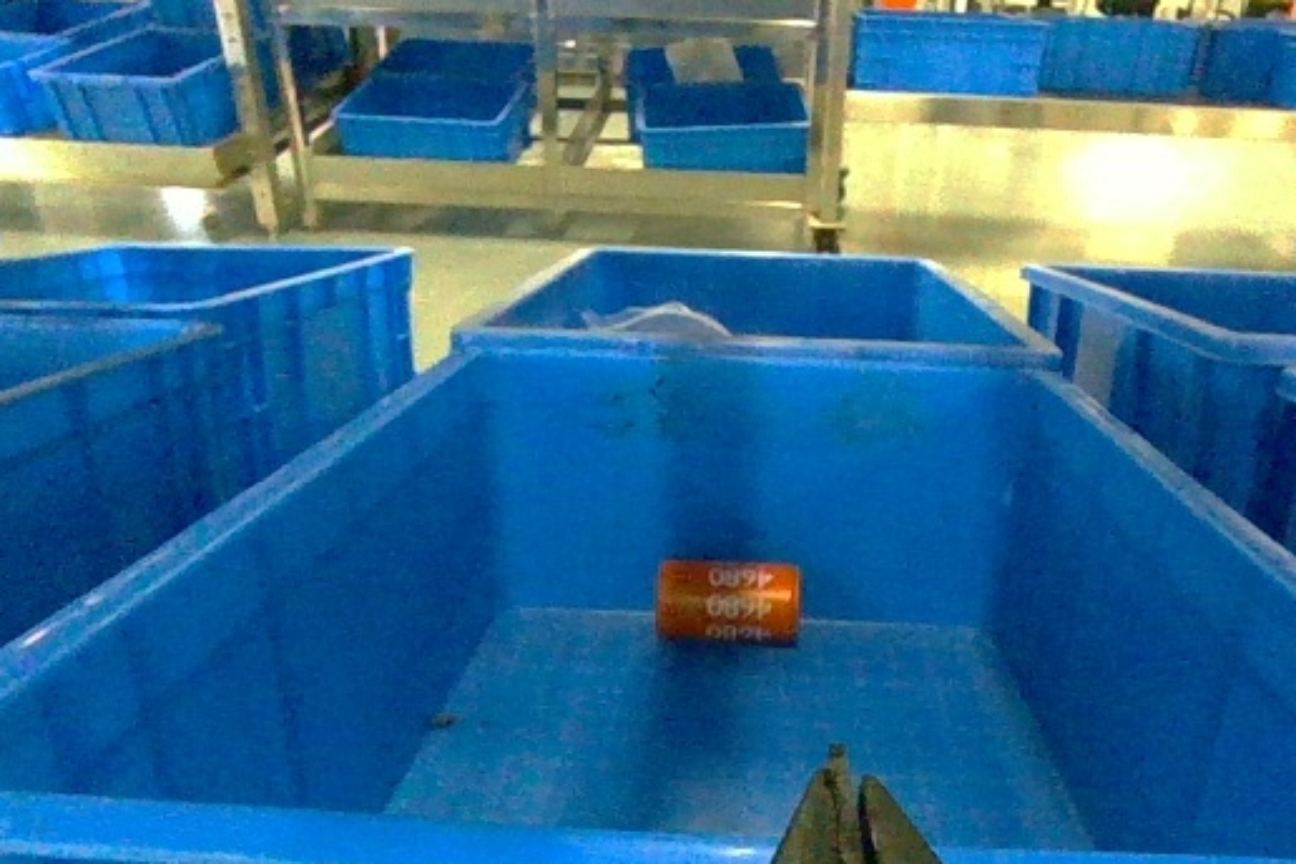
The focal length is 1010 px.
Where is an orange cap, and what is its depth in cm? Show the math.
Pixel: (709, 601)
Edge pixels: (659, 600), (800, 605)
Size in the image = sqrt((800 - 659)^2 + (605 - 600)^2) = 141 px
Physical size: about 7.6 cm
Distance from the camera = focal length * physical size / size in the image = 1010 * 7.6 / 141 = 54.4 cm
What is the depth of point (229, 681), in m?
0.293
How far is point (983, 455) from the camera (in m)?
0.554
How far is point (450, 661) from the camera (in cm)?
51.3
